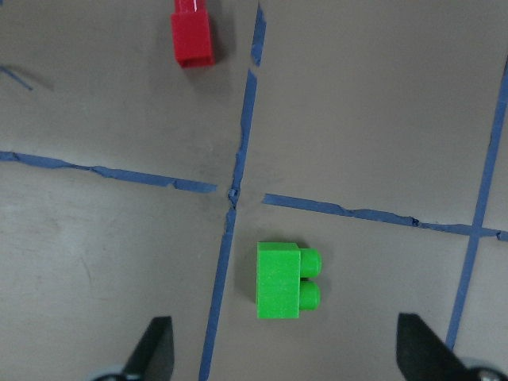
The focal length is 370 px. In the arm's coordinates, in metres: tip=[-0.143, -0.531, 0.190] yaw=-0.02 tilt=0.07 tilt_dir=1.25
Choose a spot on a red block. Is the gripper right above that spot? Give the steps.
Red block: at (189, 19)
Spot straight below the gripper: (266, 246)
Error right in the image ~ -0.059 m
Error up in the image ~ 0.192 m
Image right, in the arm's axes = (cos(yaw), sin(yaw)) = (cos(-0.02), sin(-0.02)) = (1.000, -0.020)
Image up, in the arm's axes = (-sin(yaw), cos(yaw)) = (0.020, 1.000)
Move = error right * image right + error up * image up = -0.059 * (1.000, -0.020) + 0.192 * (0.020, 1.000) = (-0.055, 0.193) m
Goal = tip + move = (-0.143, -0.531) + (-0.055, 0.193) = (-0.198, -0.338) m
Distance to move = sqrt((-0.055)**2 + 0.193**2) = 0.201 m
Lined up (within 0.02 m)? 0.201 >= 0.02, so no
